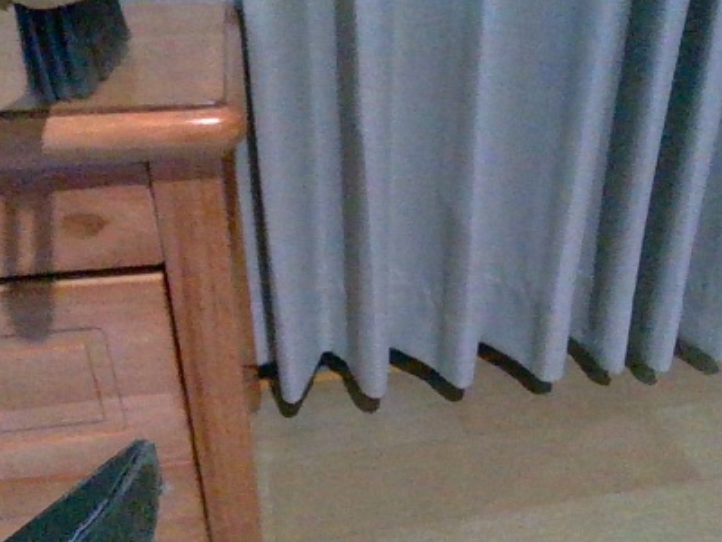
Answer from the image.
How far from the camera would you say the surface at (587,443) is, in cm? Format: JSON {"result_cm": 92.9}
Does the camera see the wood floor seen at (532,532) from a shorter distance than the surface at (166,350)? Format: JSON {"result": false}
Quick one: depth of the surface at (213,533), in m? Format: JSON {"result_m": 0.545}
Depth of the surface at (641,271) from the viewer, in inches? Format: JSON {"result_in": 37.9}
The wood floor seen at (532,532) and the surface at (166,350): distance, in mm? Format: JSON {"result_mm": 523}
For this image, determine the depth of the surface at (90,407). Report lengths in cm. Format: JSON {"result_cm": 48.0}
